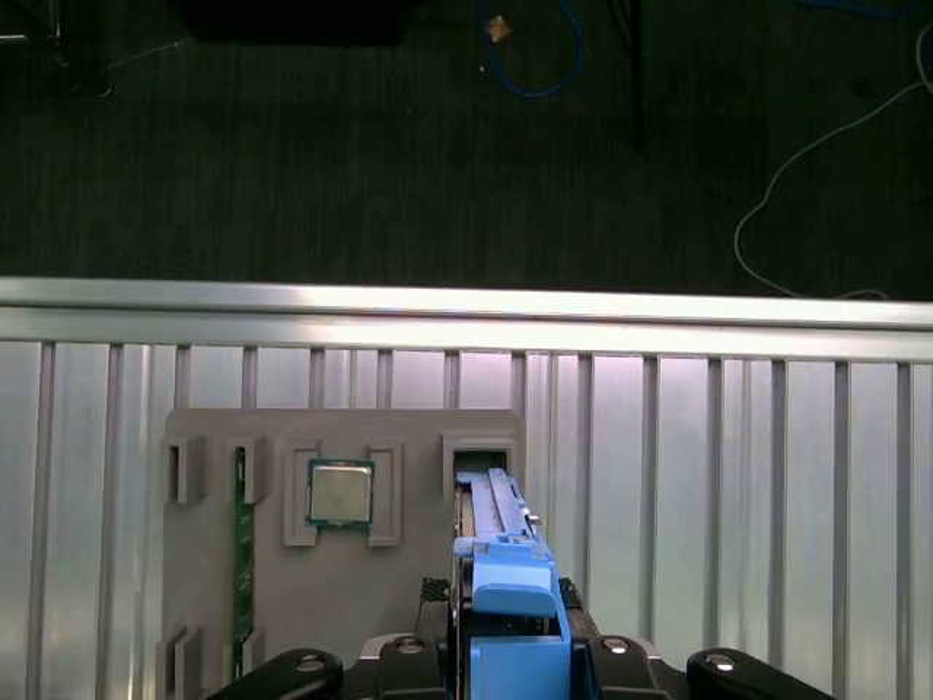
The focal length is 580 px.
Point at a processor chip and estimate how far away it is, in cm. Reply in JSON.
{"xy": [338, 481], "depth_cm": 31.7}
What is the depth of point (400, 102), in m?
1.17
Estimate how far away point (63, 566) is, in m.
0.33
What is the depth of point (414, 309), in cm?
34.2
